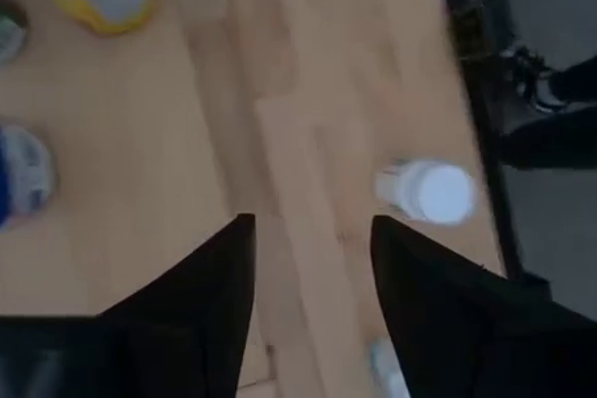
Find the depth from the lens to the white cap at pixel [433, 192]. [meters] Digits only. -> 0.308
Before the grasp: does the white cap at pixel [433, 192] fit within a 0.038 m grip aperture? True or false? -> False
